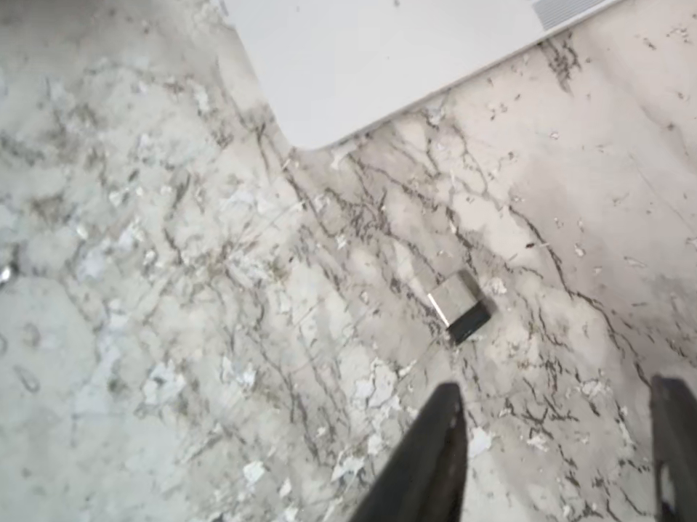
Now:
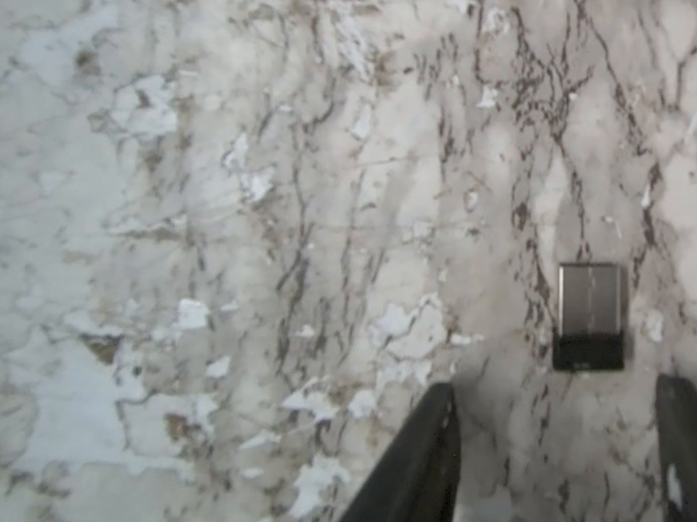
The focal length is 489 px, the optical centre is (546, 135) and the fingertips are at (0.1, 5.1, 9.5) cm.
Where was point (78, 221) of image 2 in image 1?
[161, 472]
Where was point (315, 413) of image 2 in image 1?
[352, 470]
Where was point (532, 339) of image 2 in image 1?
[441, 341]
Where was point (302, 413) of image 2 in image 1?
[346, 475]
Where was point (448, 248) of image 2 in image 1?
[368, 330]
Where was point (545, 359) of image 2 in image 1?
[453, 346]
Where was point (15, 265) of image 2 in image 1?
out of view
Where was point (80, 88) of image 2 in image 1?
[120, 402]
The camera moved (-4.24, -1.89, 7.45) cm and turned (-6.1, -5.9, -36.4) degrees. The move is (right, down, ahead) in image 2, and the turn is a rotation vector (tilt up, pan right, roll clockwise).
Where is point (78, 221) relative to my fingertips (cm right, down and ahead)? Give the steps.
Match in image 1: (161, 472)
Lens distortion: small, but non-square pixels can throw off triangulation
Depth by eye ≈ 9.3 cm
Right of the camera = (x - centre x) · depth / focal length = (78 - 546) · 9.3 / 489 = -8.9 cm
Down from the camera = (y - centre y) · depth / focal length = (221 - 135) · 9.3 / 489 = 1.6 cm
From the fingertips = (right, down, depth) - fingertips = (-8.9, 1.6, 9.3) - (0.1, 5.1, 9.5) = (-9.0, -3.5, -0.2) cm
Would closing now pinch that exact spot? no
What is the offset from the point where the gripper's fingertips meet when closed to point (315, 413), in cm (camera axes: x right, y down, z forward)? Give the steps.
Match in image 1: (352, 470)
Lens distortion: small
Without the rotation = (352, 470) rotated by (6.1, 5.9, 36.4) degrees = (285, 243)
Shift in y = 243 - 413 = -170 px
Pixels from centre = 243 - 135 = 108 px
Depth = (focal length · move down - pixels from centre · move ahead) / shift = (489 · (-1.89) - 108 · 7.45) / (-170) = (-924.21 - 804.6) / (-170) = -1728.81 / (-170) = 10.2 cm
Right of the camera ≈ -4.9 cm
Down from the camera ≈ 5.4 cm
From the fingertips = (right, down, depth) - fingertips = (-4.9, 5.4, 10.2) - (0.1, 5.1, 9.5) = (-5.0, 0.3, 0.7) cm
Would closing now pinch that exact spot? maybe
